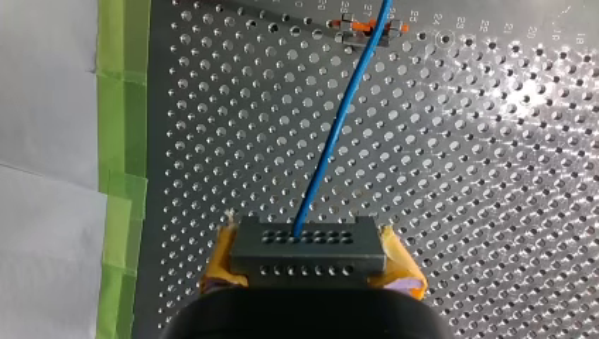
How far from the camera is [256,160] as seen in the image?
418mm

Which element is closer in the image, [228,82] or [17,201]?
[228,82]

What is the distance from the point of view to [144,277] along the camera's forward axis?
466 millimetres

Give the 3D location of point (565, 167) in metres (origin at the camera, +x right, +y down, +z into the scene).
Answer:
(0.241, -0.013, 0.389)

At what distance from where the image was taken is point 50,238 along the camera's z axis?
47.0 centimetres

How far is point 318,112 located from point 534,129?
194mm

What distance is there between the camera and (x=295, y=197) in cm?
42.3

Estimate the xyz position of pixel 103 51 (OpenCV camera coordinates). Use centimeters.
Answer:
(-18.6, -12.3, 40.3)

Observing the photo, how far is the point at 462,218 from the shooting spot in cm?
41.2

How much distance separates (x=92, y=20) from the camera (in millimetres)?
397

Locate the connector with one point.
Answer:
(307, 247)

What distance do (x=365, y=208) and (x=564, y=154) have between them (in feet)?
0.61

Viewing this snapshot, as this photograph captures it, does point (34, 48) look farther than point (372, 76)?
Yes

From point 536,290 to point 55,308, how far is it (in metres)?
0.53

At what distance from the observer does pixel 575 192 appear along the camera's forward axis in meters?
0.39

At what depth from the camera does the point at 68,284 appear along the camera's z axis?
0.48m

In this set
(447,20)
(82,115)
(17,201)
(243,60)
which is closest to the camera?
(447,20)

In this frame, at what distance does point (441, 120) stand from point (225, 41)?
21.0 cm
